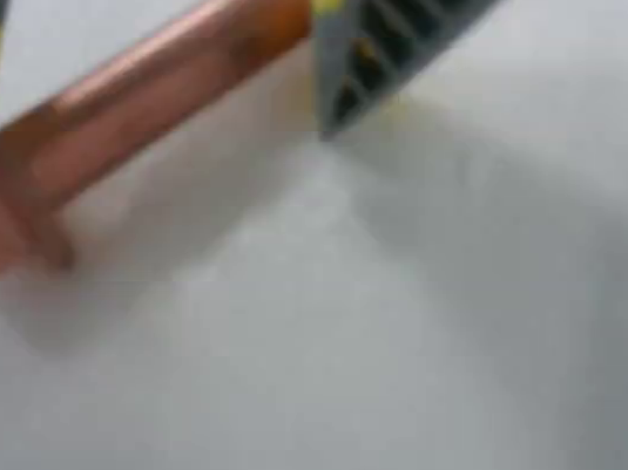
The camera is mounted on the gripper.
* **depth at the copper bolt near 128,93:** 0.097m
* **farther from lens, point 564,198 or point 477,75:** point 564,198
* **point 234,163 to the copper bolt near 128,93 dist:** 0.029m
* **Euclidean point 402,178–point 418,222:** 0.013m
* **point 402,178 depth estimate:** 0.129m
